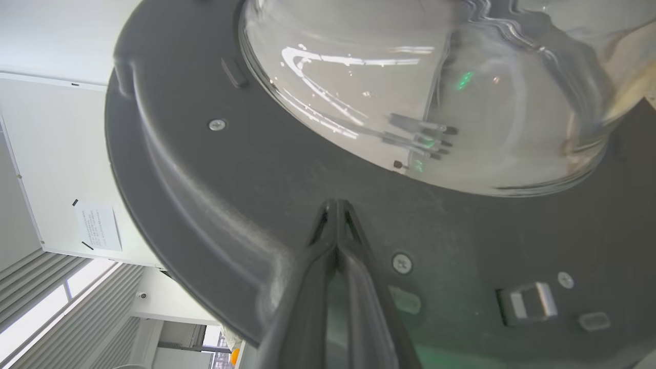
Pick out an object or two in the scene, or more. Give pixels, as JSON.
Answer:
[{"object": "metal fitting", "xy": [527, 304]}]

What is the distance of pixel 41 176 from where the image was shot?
787 mm
